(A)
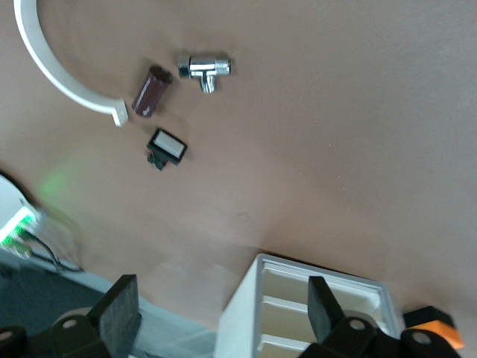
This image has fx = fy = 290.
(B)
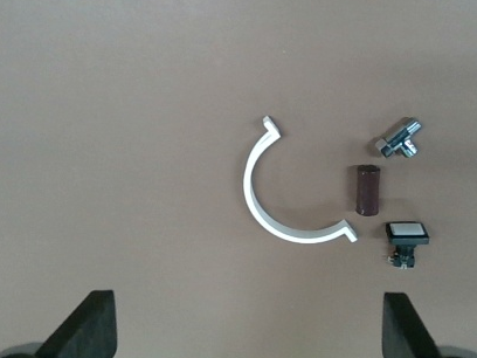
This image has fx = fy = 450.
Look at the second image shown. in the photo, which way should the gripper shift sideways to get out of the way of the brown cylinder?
left

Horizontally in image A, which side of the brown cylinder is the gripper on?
right

